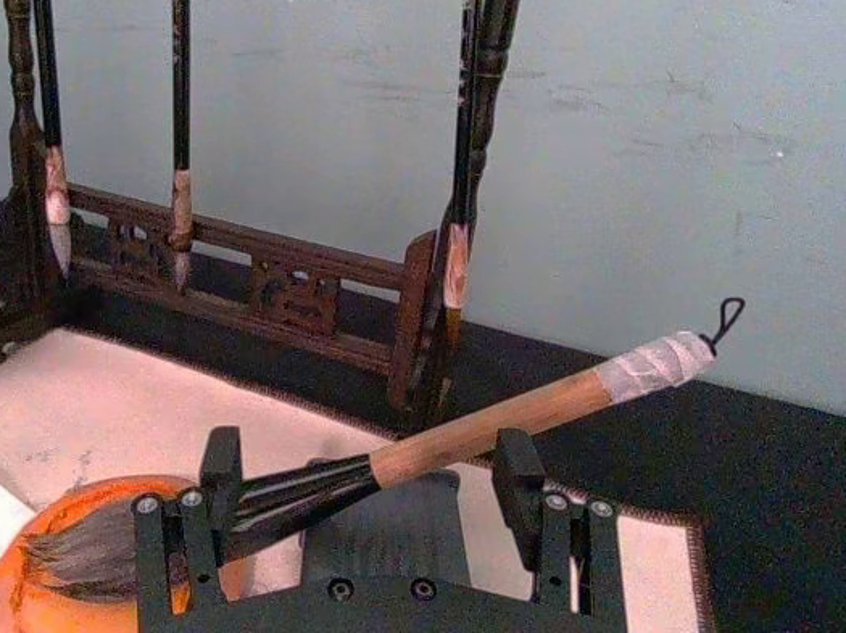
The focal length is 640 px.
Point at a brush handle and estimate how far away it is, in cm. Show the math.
Pixel: (663, 363)
Edge pixels: (374, 477), (708, 346)
Size in the image = √((708 - 374)² + (477 - 346)²) = 359 px
Actual size ≈ 11.6 cm
Depth = focal length · actual size / size in the image = 640 · 11.6 / 359 = 20.7 cm
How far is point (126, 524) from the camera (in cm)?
22.9
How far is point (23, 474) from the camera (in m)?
0.307
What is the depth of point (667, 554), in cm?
28.4
